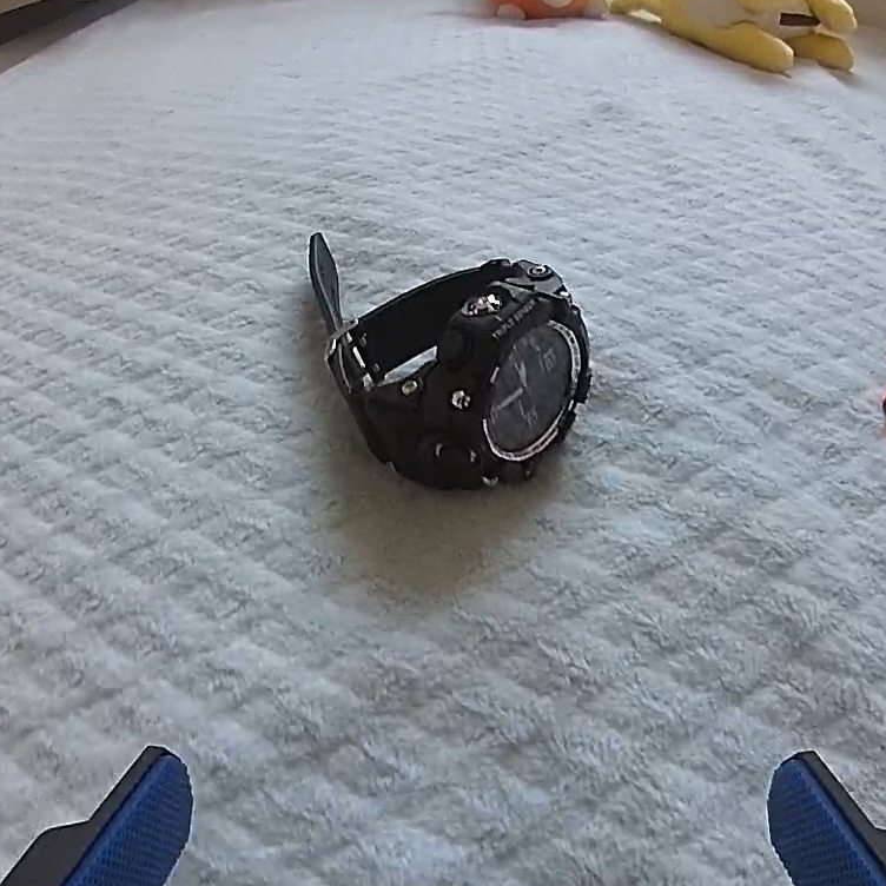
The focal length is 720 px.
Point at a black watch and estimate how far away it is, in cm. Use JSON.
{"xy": [477, 415], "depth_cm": 17.3}
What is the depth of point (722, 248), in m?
0.285
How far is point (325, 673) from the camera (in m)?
0.156
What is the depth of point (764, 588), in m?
0.175
